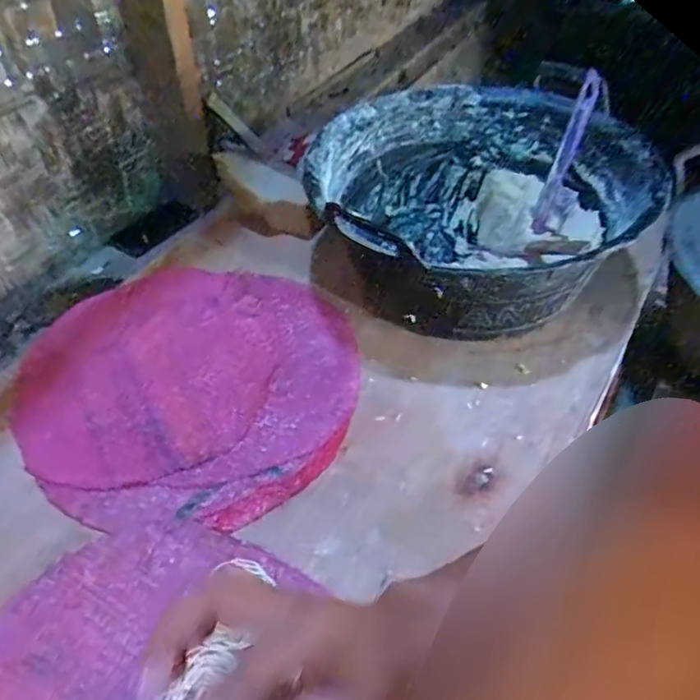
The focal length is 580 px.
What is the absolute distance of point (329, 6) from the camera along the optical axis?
4.488 feet

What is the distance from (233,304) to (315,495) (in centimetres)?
30.7

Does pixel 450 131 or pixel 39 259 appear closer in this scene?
pixel 450 131

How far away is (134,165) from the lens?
1.016m

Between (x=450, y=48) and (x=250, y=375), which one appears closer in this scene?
(x=250, y=375)

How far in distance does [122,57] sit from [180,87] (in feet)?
0.312

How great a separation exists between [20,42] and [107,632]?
773mm

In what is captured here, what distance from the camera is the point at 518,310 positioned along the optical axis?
2.171 feet

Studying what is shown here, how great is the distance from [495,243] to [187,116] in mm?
591

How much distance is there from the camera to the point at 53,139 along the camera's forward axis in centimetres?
89.5

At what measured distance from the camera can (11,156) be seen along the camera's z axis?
853mm

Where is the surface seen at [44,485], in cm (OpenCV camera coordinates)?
(-32.0, 14.3, 61.2)

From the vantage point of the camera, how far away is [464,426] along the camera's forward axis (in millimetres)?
644

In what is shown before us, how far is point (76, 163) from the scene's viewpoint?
0.940 meters

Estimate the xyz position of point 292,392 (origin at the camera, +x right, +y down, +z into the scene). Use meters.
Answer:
(-0.068, 0.051, 0.697)

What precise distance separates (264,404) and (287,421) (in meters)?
0.038

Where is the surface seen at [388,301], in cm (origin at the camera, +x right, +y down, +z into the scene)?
(4.5, -5.8, 68.7)

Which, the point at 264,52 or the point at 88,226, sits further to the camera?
the point at 264,52

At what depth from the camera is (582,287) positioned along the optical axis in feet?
2.267

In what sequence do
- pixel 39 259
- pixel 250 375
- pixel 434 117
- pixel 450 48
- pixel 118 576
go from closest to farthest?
1. pixel 118 576
2. pixel 250 375
3. pixel 434 117
4. pixel 39 259
5. pixel 450 48

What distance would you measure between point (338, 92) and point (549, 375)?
0.898 m

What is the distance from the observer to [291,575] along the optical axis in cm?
55.0

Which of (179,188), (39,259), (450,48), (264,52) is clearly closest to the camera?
(39,259)
